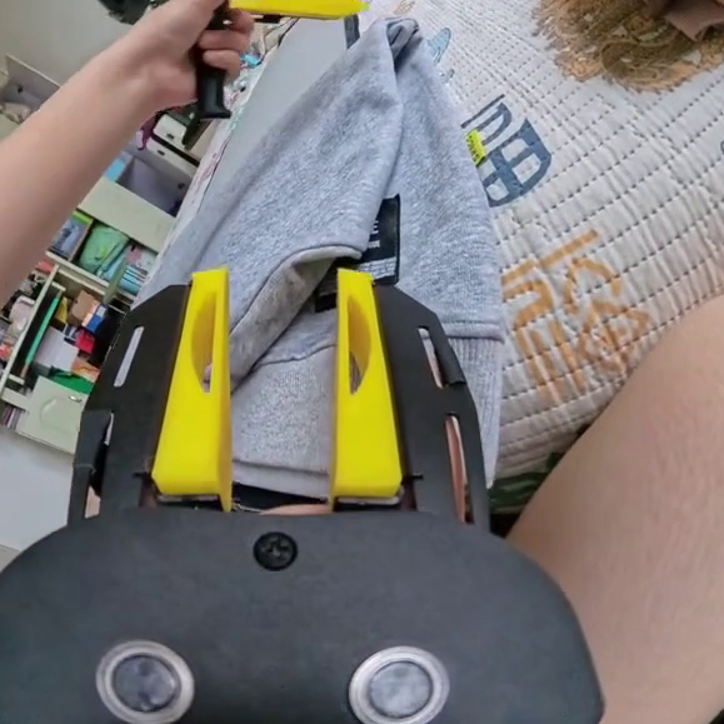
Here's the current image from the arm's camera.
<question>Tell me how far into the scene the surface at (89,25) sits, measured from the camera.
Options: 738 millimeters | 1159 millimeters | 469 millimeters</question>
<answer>1159 millimeters</answer>
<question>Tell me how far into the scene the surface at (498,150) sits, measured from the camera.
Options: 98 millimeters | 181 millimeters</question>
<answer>181 millimeters</answer>
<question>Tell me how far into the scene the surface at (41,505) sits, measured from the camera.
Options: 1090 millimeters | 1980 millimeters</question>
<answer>1980 millimeters</answer>
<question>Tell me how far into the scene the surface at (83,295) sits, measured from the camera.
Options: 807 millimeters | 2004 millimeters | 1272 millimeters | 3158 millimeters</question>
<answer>2004 millimeters</answer>
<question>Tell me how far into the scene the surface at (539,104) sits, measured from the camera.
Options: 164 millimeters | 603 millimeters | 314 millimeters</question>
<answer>164 millimeters</answer>
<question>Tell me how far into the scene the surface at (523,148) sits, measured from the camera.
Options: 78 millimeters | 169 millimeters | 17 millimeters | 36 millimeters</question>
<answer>169 millimeters</answer>
